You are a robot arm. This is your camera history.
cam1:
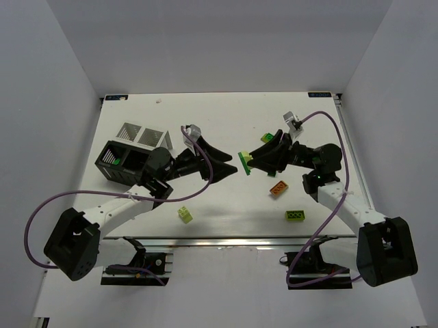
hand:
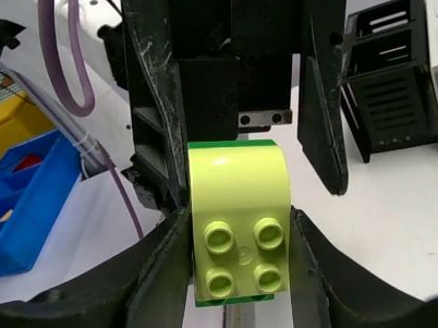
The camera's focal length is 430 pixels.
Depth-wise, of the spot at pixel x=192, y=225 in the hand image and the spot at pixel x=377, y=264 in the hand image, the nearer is the spot at pixel x=192, y=225 in the hand image.
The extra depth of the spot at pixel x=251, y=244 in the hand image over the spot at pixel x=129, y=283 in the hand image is 53 millimetres.
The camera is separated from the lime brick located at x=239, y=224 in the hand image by 135 millimetres.
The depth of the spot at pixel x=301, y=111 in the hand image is 228 millimetres.
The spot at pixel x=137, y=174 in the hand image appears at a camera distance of 545 millimetres.
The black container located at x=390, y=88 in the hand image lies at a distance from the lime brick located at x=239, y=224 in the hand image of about 410 millimetres.
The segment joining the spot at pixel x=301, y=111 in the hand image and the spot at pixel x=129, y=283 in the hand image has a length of 165 millimetres.
